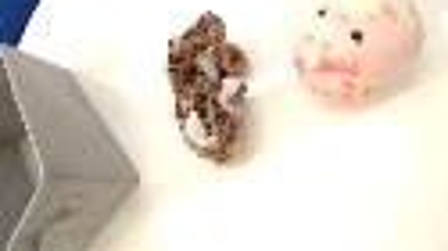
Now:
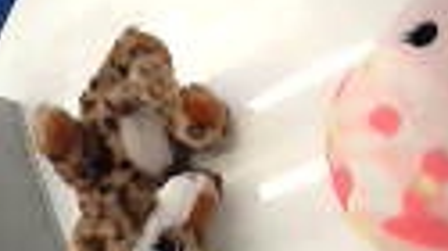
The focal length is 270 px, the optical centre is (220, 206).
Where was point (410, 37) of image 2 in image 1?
[318, 14]
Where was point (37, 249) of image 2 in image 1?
[109, 152]
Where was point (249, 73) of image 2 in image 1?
[253, 38]
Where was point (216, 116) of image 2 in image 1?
[241, 56]
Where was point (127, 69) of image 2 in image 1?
[206, 29]
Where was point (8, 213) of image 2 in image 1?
[86, 129]
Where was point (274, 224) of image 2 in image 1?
[272, 106]
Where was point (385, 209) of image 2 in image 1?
[313, 64]
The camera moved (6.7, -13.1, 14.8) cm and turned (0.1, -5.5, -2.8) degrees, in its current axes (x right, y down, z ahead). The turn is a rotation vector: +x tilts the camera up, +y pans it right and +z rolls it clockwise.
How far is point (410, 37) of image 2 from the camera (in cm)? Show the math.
Match in image 1: (318, 14)
Lens distortion: too large to triangulate
Depth ≈ 6.5 cm
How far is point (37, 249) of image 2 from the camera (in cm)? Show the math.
Match in image 1: (109, 152)
Lens distortion: too large to triangulate
Depth ≈ 24.8 cm
